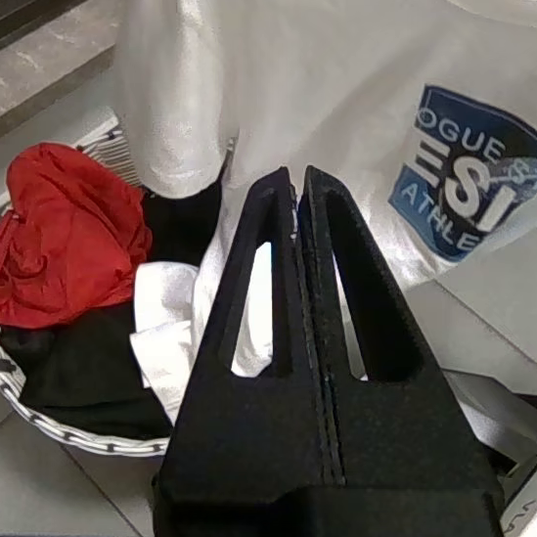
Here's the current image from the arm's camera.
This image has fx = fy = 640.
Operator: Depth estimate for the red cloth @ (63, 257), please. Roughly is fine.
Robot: Its depth is about 67 cm.
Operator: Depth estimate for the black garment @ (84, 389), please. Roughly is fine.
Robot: Its depth is about 71 cm.
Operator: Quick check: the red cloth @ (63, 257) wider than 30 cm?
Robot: No
